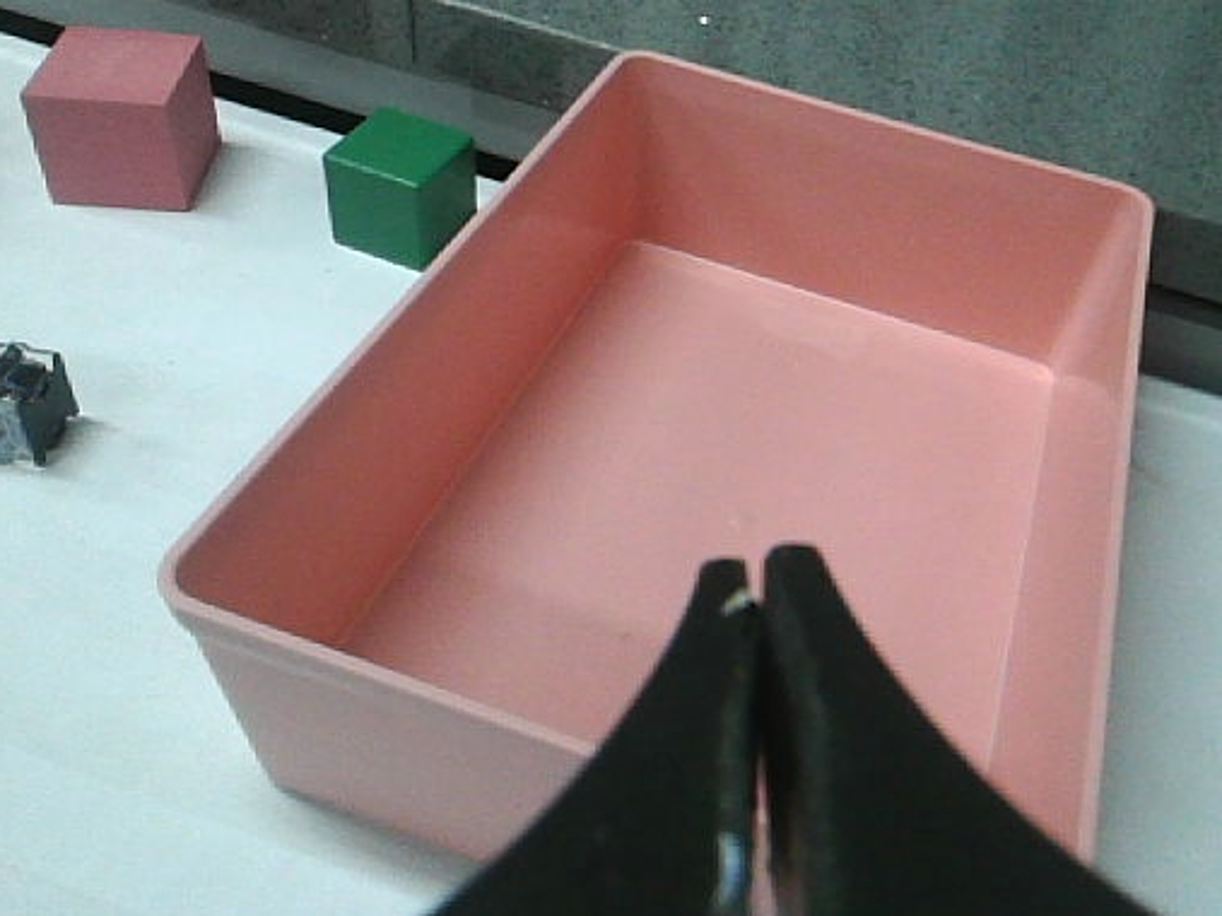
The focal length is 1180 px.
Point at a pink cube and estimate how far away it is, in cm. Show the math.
Pixel: (119, 100)
Edge pixels: (115, 206), (125, 30)
Size in the image = sqrt((125 - 115)^2 + (206 - 30)^2) = 176 px
True size ≈ 8.2 cm
Depth = focal length * true size / size in the image = 1180 * 8.2 / 176 = 55.0 cm
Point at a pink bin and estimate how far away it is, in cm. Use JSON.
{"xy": [750, 316], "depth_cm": 55.1}
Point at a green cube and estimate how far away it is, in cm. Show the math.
Pixel: (403, 172)
Edge pixels: (375, 253), (420, 118)
Size in the image = sqrt((420 - 375)^2 + (253 - 118)^2) = 142 px
True size ≈ 6.6 cm
Depth = focal length * true size / size in the image = 1180 * 6.6 / 142 = 54.8 cm
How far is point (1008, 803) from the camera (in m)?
0.073
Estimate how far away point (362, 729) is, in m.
0.309
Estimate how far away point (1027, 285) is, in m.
0.533
